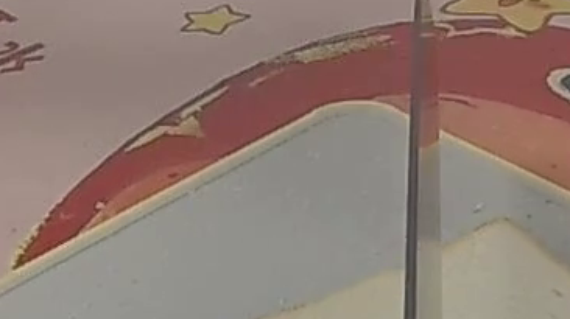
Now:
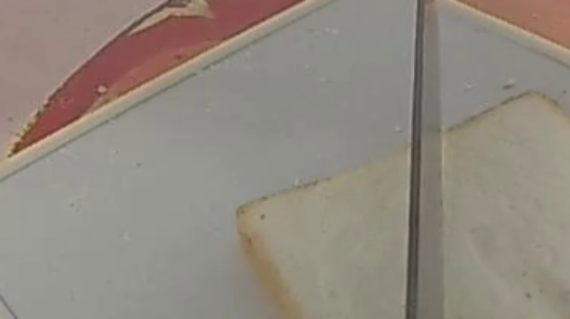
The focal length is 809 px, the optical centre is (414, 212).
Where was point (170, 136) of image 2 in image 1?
[165, 254]
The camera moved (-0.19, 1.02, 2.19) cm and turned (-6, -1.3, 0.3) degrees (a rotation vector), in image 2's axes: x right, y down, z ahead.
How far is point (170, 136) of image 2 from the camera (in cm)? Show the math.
Same point in image 1: (165, 254)
Lens distortion: too large to triangulate
Estimated depth ≈ 24.9 cm
